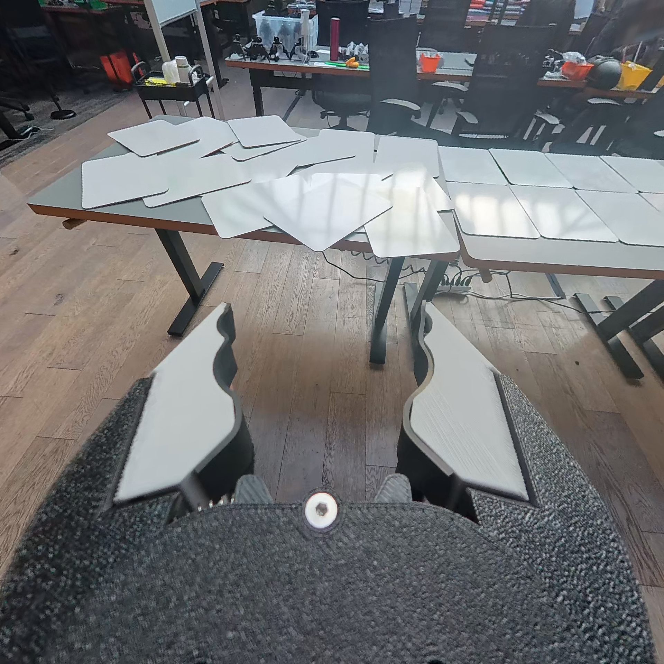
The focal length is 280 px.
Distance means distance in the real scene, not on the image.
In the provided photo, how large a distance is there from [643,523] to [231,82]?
6140mm

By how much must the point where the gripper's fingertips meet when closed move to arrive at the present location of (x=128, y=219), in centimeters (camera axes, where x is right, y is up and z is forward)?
(-56.6, 30.0, 62.2)

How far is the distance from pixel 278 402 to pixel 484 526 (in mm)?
1252

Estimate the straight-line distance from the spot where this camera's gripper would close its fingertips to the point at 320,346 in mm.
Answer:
1282

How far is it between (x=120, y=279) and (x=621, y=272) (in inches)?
88.22

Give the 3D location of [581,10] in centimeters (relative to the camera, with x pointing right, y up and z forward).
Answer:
(298.8, 384.0, 333.1)

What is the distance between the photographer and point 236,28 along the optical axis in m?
4.45

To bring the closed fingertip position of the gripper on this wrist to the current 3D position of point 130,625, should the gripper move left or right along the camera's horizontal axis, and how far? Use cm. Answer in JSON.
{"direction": "left", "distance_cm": 2.8}

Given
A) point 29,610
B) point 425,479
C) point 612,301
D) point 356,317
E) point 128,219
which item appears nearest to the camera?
point 29,610

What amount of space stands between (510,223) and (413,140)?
0.58 metres

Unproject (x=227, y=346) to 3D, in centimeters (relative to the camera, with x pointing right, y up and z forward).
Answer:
(-3.8, -0.5, 10.1)

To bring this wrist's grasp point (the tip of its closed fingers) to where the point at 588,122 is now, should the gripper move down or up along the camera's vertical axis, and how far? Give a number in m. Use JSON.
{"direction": "up", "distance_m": 1.412}

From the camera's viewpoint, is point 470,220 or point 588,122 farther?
point 588,122

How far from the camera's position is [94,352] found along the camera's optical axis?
1355mm

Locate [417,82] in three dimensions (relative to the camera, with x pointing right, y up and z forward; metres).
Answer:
(0.572, 1.667, 1.862)

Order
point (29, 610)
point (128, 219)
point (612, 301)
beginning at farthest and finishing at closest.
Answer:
point (612, 301), point (128, 219), point (29, 610)

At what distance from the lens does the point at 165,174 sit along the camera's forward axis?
35.33 inches

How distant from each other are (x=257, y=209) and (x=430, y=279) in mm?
619

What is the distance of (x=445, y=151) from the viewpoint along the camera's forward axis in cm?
115.8

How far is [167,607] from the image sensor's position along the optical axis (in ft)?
0.13

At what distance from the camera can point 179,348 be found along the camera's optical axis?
100 mm

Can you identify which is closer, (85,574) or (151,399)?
(85,574)

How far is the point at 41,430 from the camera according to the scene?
1.13 meters

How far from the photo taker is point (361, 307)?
160.3cm

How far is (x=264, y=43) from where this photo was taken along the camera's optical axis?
1945mm

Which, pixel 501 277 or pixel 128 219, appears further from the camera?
pixel 501 277

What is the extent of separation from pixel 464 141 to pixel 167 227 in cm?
205.2
